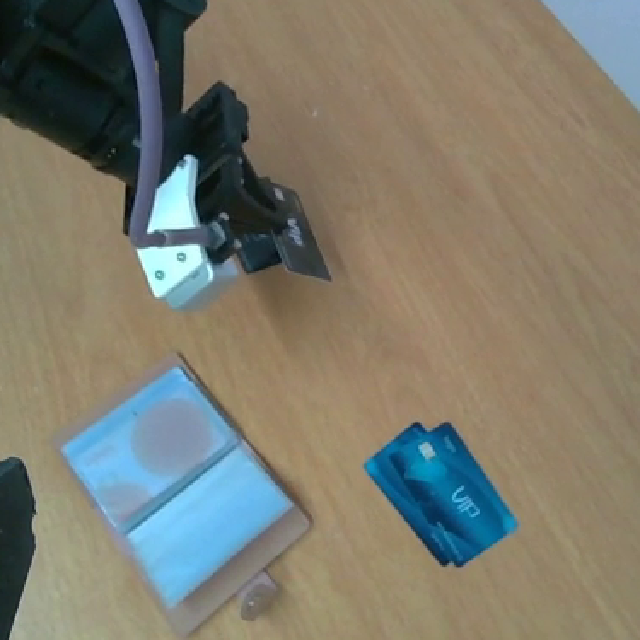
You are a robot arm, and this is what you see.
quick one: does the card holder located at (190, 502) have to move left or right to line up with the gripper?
right
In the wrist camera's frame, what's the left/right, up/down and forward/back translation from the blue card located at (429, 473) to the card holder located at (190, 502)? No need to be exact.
left: 159 mm, then down: 7 mm, then back: 37 mm
